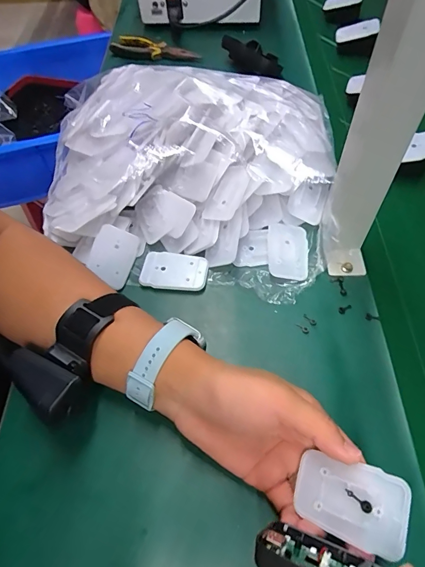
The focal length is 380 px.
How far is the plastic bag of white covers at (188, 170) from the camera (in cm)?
43.4
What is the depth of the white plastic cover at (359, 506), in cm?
23.3
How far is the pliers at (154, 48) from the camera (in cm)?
64.3
